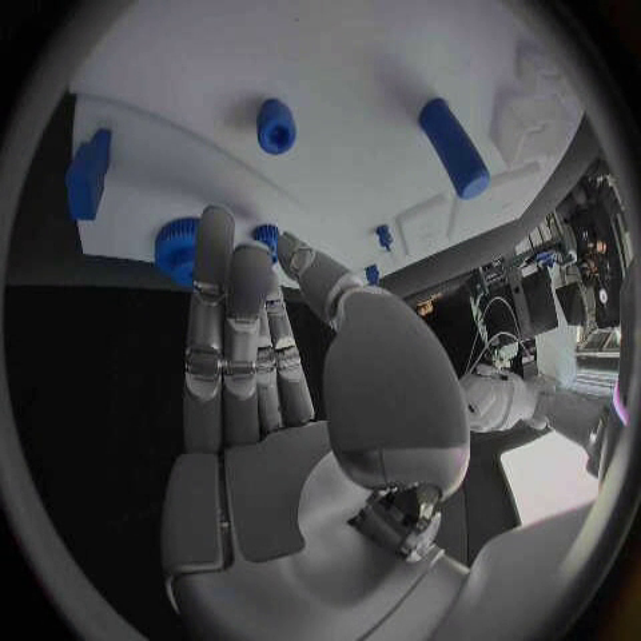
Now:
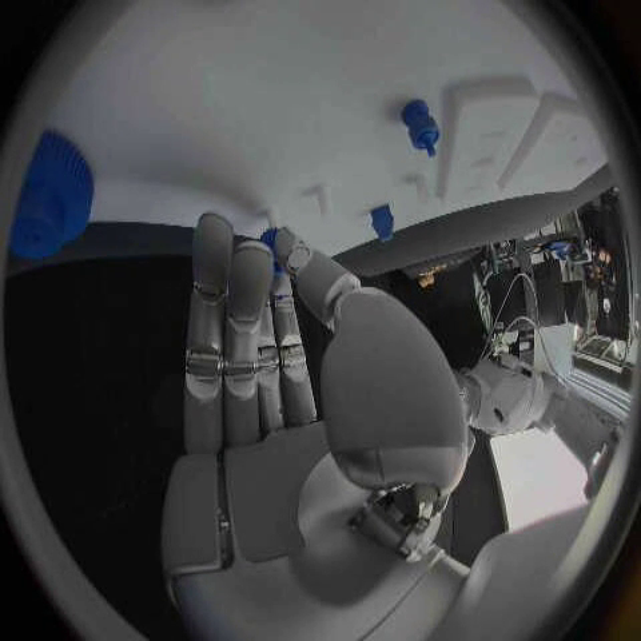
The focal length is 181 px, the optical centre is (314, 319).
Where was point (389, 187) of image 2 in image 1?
[374, 256]
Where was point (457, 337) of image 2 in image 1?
[460, 360]
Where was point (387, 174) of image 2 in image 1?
[372, 251]
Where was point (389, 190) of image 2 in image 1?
[374, 257]
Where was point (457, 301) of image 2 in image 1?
[457, 325]
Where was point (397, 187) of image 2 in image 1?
[379, 255]
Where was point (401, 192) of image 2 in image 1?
[382, 257]
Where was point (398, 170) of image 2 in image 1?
[378, 249]
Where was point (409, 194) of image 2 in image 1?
[387, 257]
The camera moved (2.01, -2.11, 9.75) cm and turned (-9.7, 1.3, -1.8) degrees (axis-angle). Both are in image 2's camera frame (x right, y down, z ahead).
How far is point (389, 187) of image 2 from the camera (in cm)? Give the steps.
Match in image 1: (374, 256)
Lens distortion: too large to triangulate
Depth by eye: about 11.7 cm
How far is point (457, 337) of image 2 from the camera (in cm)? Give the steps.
Match in image 1: (460, 360)
Lens distortion: too large to triangulate
Depth by eye: about 203.8 cm
